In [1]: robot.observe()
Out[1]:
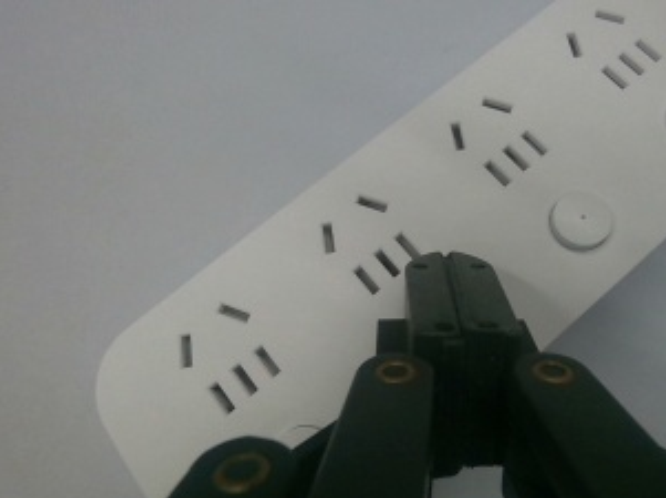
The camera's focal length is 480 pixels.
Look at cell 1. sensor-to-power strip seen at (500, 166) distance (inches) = 4.7
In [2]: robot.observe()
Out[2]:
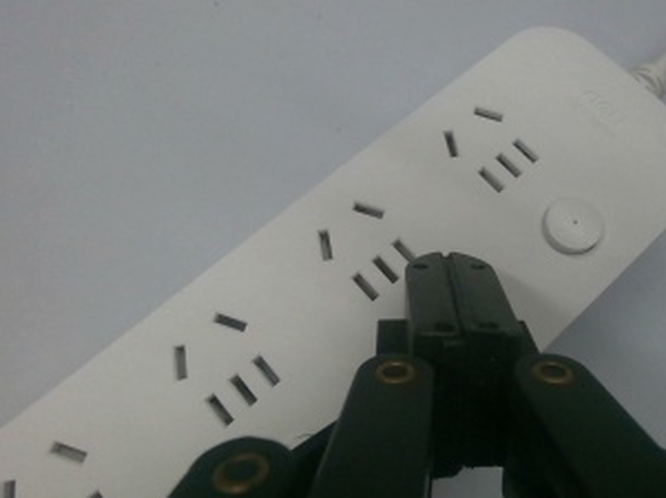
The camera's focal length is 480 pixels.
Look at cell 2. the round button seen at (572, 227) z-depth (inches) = 4.6
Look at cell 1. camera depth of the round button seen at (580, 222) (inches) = 4.4
